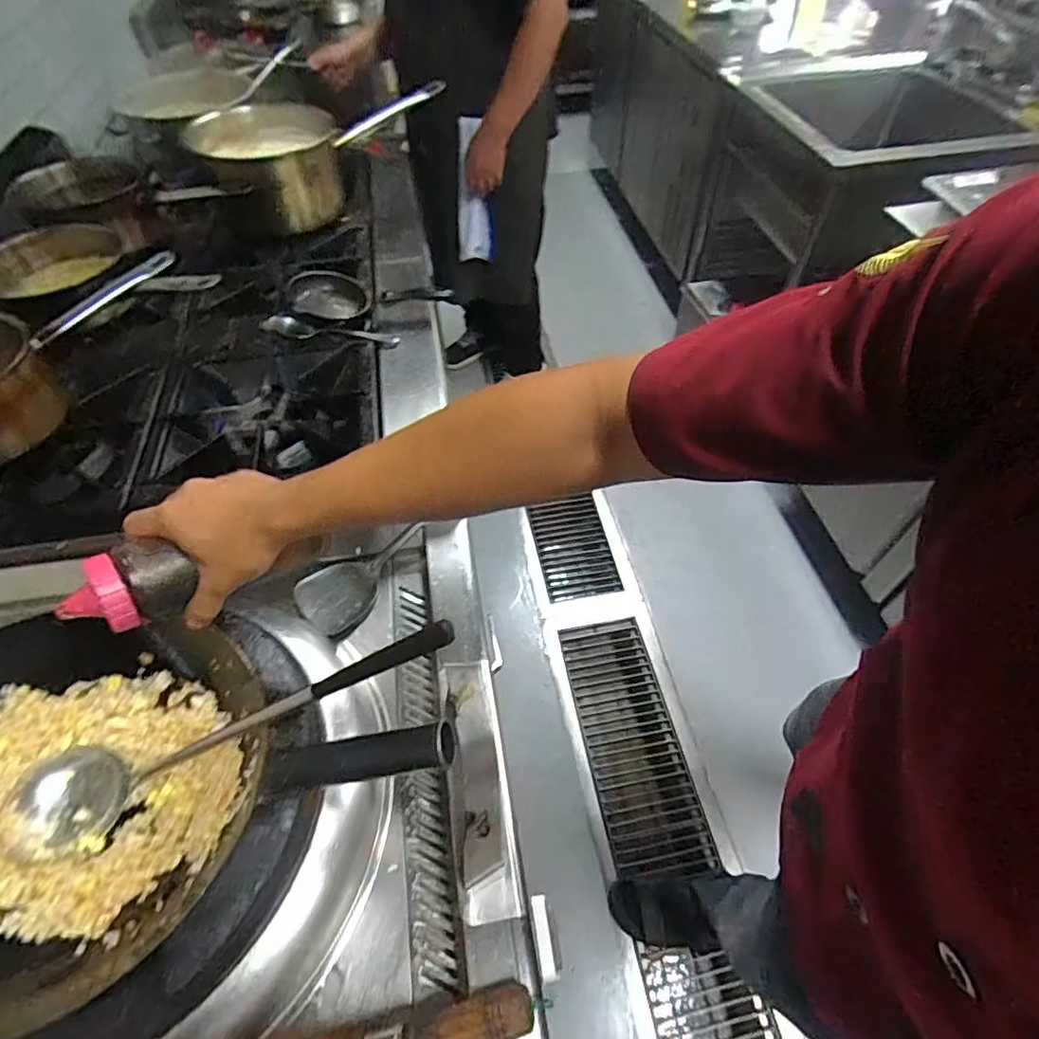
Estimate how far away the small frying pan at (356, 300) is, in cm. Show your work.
Edges: (296, 276), (449, 301)
Physical span across the line of sight: about 24.7 cm
Apparent span = sqrt((449 - 296)^2 + (301 - 276)^2) = 155 px
Focal length: about 560 px
Depth = focal length * physical span / apparent span = 560 * 24.7 / 155 = 89.2 cm
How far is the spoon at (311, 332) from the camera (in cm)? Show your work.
Edges: (262, 322), (394, 347)
Physical span across the line of sight: about 21.0 cm
Apparent span = sqrt((394 - 262)^2 + (347 - 322)^2) = 134 px
Depth = focal length * physical span / apparent span = 560 * 21.0 / 134 = 87.8 cm
